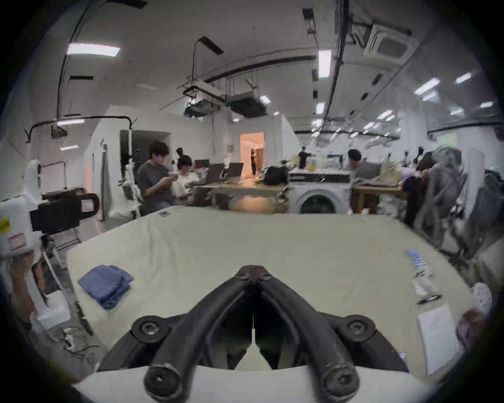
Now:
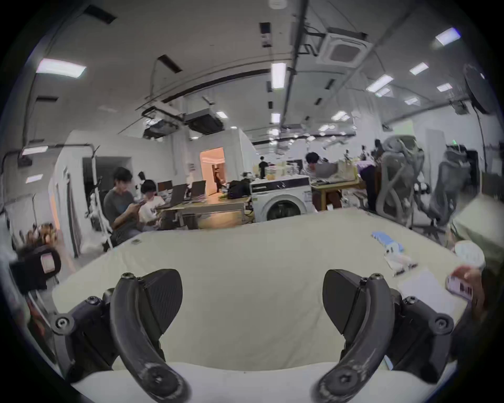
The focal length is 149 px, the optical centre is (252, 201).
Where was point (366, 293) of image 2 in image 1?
on the gripper
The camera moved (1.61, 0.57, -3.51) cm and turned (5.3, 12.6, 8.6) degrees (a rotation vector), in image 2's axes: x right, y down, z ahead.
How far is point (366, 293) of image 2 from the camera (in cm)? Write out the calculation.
In image 1: it moves with the camera, so can't triangulate
Depth ~ 4.2 cm
